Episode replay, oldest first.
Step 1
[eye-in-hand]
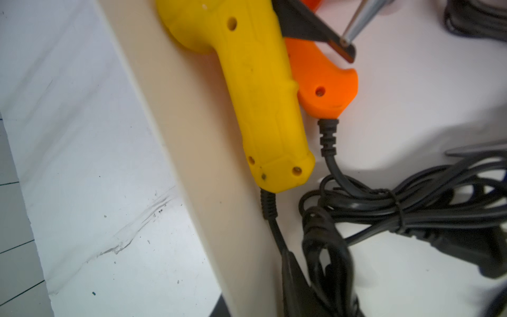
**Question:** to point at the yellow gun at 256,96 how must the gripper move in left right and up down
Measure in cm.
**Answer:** Left: 0.2 cm / up: 7.6 cm.

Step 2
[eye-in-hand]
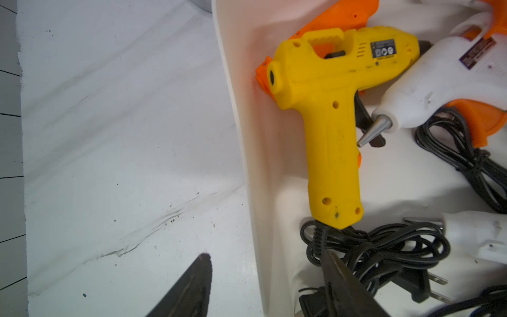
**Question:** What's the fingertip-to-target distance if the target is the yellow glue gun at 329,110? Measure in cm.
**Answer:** 8.9 cm.

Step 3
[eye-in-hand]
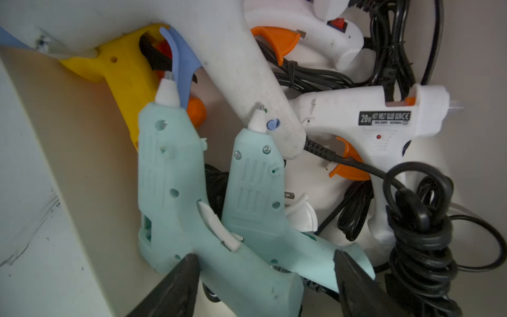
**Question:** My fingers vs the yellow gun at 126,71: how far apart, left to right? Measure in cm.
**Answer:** Left: 8.8 cm.

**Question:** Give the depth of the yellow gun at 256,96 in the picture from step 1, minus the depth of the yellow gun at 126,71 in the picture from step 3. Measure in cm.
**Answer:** -3.8 cm.

